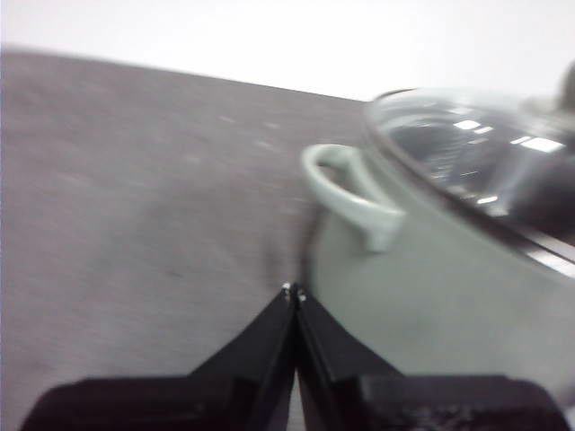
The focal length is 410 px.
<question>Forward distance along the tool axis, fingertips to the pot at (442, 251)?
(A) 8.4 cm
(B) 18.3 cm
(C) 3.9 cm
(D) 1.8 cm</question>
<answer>(C)</answer>
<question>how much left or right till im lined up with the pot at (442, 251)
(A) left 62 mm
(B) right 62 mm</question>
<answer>(B)</answer>
